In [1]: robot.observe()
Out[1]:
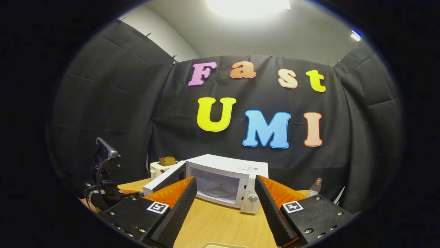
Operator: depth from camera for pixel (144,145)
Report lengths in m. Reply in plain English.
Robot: 1.048 m, roughly.
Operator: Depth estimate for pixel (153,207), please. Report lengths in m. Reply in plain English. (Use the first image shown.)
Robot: Close to 0.058 m.
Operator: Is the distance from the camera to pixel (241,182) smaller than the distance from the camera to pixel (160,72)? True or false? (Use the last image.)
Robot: True.
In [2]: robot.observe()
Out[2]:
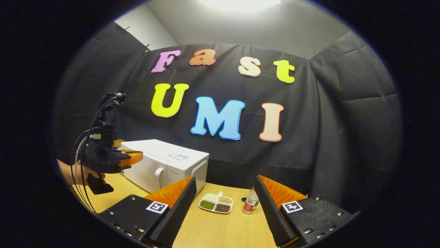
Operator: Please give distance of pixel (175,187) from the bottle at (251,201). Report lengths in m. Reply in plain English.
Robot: Roughly 0.398 m in a straight line.
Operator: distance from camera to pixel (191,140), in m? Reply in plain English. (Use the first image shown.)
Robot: The depth is 0.975 m.
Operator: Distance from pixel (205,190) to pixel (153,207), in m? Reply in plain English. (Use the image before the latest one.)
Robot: Somewhere around 0.592 m.
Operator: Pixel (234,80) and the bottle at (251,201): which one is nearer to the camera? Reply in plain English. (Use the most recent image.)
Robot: The bottle at (251,201) is the nearer one.
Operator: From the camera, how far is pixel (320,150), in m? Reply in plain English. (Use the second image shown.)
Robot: I'd estimate 0.540 m.
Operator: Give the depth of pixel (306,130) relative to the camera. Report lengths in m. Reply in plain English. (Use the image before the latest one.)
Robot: It's roughly 0.687 m from the lens.
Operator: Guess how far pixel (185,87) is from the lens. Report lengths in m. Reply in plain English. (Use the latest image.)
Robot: Pixel (185,87) sits about 0.839 m away.
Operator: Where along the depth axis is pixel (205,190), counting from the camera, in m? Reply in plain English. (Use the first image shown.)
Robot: Looks like 0.546 m.
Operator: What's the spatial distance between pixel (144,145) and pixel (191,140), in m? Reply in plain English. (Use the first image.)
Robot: It's about 0.579 m.
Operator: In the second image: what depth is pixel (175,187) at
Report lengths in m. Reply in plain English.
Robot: Around 0.107 m.
